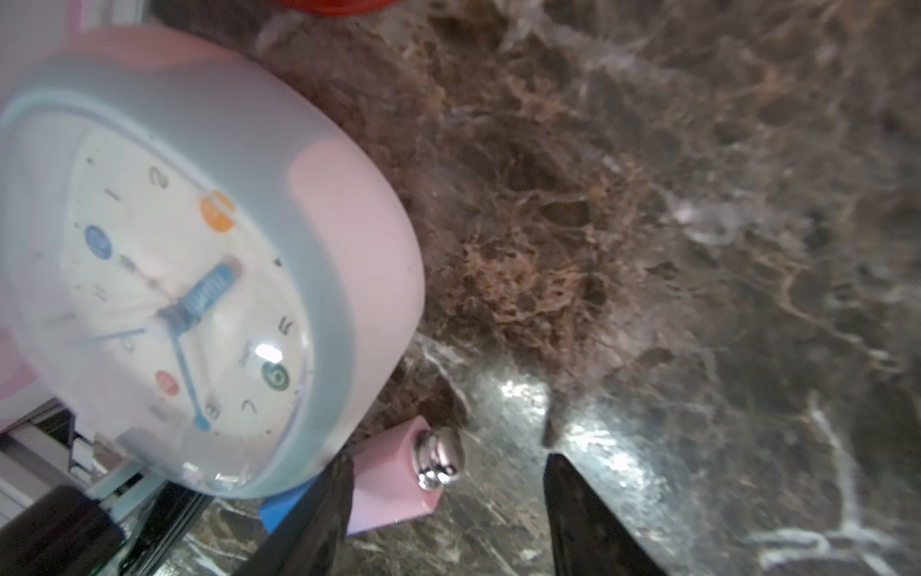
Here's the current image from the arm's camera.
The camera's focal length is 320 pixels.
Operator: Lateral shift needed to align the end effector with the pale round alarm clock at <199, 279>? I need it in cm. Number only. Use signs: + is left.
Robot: 5.3
